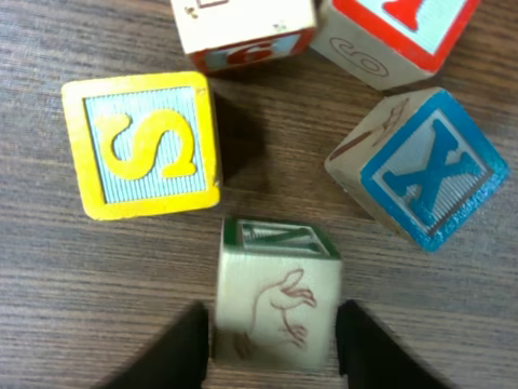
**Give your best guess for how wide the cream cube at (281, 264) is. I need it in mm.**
30 mm or so.

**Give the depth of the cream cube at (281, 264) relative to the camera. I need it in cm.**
It's about 8.4 cm away.

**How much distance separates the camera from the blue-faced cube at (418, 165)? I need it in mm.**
It's about 83 mm away.

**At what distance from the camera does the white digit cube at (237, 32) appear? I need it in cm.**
Depth: 7.3 cm.

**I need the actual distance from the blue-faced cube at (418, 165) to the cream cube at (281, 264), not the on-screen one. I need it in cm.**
I get 4.0 cm.

